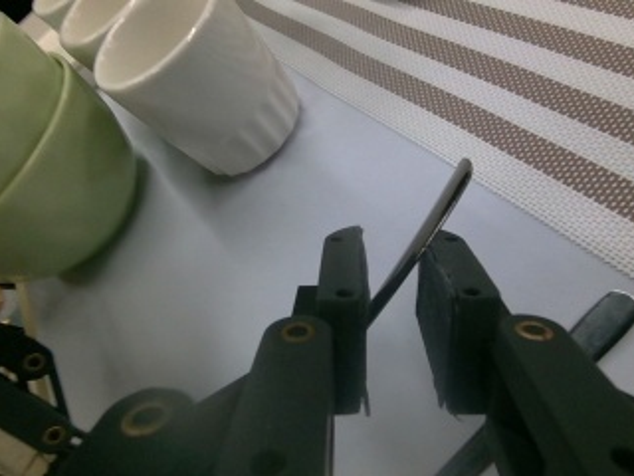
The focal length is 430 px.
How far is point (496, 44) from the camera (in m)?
0.178
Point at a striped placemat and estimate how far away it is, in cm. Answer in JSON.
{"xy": [601, 98], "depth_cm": 14.8}
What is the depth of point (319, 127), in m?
0.202
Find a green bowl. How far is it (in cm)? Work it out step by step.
Pixel: (56, 215)
Edges: (14, 280), (107, 107)
Size in the image = sqrt((107 - 14)**2 + (280 - 107)**2) = 196 px
Physical size ~ 9.2 cm
Depth = focal length * physical size / size in the image = 430 * 9.2 / 196 = 20.2 cm
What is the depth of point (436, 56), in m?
0.190
